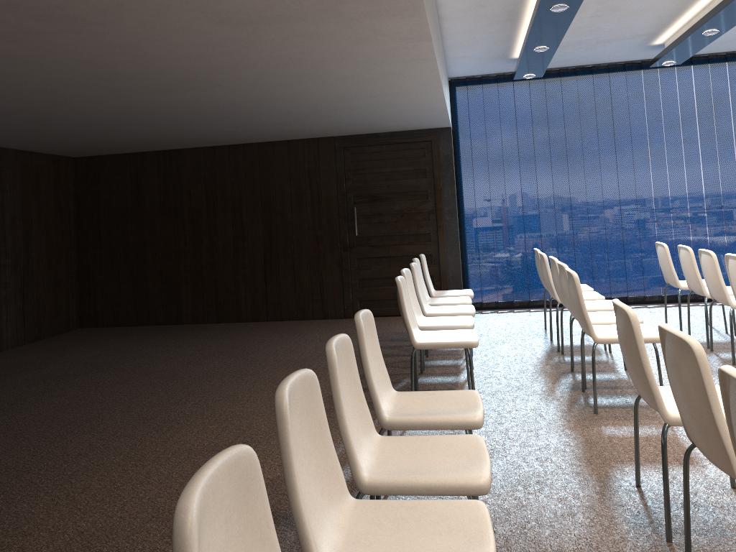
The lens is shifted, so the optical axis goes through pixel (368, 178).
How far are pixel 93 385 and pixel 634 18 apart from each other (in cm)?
618

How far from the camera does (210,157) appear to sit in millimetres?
8824

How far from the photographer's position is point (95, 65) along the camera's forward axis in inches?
167

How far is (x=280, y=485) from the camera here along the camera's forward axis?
3.20 meters

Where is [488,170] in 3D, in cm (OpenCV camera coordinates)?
(162, -11, 847)

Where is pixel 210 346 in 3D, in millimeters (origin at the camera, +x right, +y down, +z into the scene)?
(-1760, 1875, 7028)

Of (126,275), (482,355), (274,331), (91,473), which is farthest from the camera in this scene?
(126,275)

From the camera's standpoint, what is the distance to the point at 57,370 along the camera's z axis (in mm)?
6268

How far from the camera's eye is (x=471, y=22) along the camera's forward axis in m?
6.11

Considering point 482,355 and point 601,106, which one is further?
point 601,106

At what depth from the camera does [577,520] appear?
105 inches

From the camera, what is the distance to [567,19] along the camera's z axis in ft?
17.8

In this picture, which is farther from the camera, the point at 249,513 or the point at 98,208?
the point at 98,208

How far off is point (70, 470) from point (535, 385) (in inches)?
124

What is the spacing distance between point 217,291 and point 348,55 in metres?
5.32

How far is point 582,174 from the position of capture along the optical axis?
8.27 metres

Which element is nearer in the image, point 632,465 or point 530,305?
point 632,465

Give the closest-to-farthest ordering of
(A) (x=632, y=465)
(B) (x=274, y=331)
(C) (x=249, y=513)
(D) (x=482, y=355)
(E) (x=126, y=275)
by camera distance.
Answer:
1. (C) (x=249, y=513)
2. (A) (x=632, y=465)
3. (D) (x=482, y=355)
4. (B) (x=274, y=331)
5. (E) (x=126, y=275)

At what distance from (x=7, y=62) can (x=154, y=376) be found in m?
3.10

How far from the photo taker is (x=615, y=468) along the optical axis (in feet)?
10.4

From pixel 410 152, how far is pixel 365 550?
6934mm

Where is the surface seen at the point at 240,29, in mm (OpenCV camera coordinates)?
(-737, -864, 3639)

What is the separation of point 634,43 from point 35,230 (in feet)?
25.6
